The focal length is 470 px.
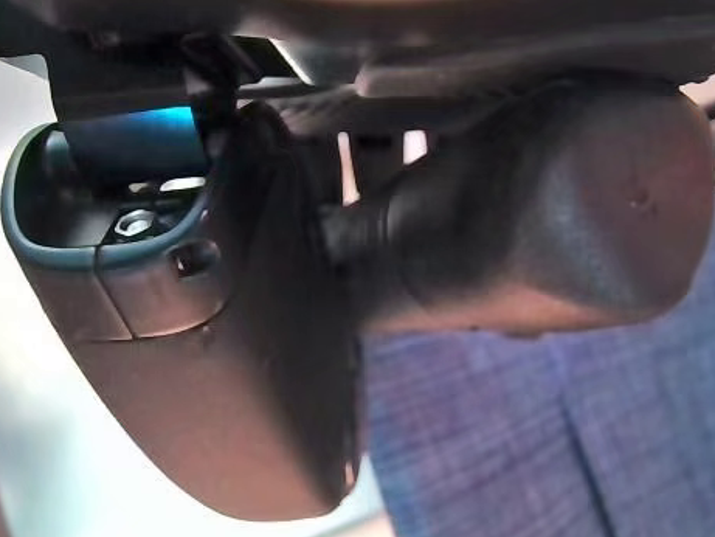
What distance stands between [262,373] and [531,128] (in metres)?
0.048

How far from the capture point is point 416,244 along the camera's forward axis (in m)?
0.077

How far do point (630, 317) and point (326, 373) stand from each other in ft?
0.156

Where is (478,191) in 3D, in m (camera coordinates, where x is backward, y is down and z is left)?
(-0.065, -0.011, -0.017)

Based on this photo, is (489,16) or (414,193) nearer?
(489,16)

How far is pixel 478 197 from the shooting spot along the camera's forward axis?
0.065m

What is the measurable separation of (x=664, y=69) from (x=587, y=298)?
0.101 feet

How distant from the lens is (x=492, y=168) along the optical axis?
6.3 centimetres

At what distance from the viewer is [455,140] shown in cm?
7.5

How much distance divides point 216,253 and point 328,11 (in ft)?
0.093

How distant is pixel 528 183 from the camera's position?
0.189 ft

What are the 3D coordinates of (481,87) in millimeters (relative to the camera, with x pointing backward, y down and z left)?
(-62, -24, -17)

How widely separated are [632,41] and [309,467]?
0.250ft

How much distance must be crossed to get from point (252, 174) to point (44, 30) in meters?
0.027

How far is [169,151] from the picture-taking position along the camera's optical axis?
0.058 meters

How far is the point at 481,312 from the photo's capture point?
7.1 centimetres

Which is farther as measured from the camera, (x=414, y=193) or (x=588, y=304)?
(x=414, y=193)

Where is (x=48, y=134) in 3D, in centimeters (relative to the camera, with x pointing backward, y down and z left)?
(-6.4, -1.7, 4.0)

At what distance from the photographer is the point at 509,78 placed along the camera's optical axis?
59 mm

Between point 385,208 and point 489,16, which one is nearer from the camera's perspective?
point 489,16

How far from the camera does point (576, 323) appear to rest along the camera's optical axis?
0.063 meters
